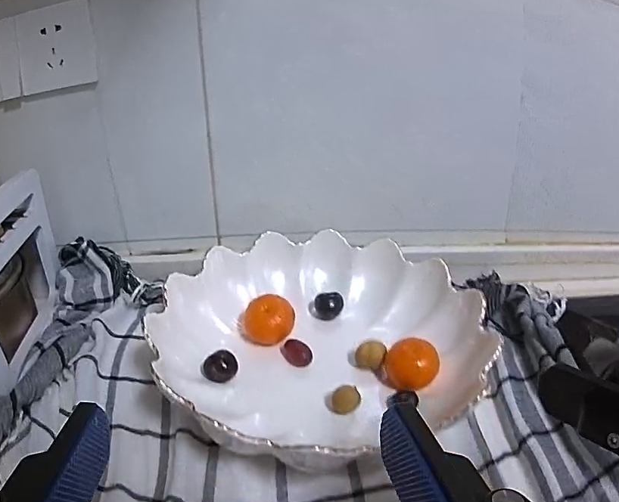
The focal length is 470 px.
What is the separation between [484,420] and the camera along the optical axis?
0.34m

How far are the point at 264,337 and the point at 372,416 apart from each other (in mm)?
121

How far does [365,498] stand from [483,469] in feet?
0.30

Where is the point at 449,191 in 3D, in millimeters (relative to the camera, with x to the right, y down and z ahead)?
(156, -67, 499)

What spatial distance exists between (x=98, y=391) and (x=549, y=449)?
37.5 centimetres

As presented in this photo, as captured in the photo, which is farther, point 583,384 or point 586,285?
point 586,285

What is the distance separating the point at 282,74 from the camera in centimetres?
42.6

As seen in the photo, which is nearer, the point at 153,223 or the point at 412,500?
the point at 412,500

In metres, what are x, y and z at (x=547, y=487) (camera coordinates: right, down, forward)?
(0.177, 0.161, 0.269)

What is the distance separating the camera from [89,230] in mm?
481

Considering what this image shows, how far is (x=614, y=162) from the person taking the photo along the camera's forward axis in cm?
49.6

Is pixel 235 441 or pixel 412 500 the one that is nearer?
pixel 412 500

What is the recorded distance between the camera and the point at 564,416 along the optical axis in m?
0.13

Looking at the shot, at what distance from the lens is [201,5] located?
0.39m

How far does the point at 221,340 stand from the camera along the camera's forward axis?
40.7 centimetres

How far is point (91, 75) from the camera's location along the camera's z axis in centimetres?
39.9

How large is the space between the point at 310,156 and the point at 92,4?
0.882ft

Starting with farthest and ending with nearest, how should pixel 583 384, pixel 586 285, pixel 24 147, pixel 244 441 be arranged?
1. pixel 586 285
2. pixel 24 147
3. pixel 244 441
4. pixel 583 384

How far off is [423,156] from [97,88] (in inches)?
13.40

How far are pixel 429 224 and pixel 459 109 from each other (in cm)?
13.4

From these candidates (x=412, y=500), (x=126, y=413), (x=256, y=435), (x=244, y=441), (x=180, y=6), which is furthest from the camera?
(x=180, y=6)

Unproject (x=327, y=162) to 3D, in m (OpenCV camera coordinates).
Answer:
(0.019, -0.091, 0.473)

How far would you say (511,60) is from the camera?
1.420ft
